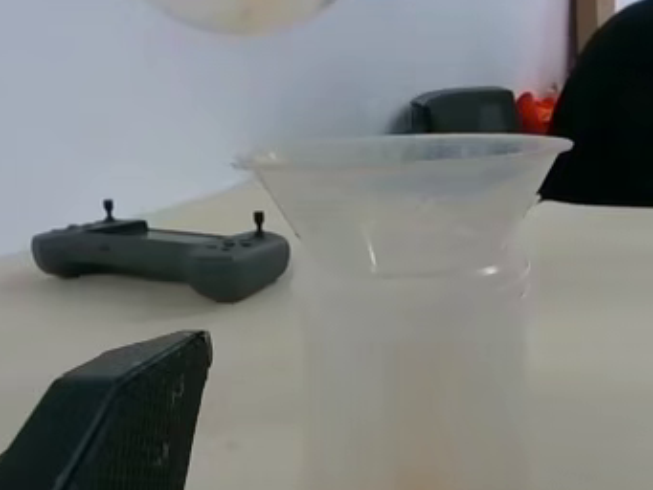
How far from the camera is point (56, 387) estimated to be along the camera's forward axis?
80mm

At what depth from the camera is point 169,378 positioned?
3.49 inches

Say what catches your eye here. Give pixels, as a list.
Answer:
- black controller [165, 257]
- clear funnel [399, 186]
- bottle [416, 429]

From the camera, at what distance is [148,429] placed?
78 mm

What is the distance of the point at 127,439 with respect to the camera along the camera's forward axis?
0.072 meters
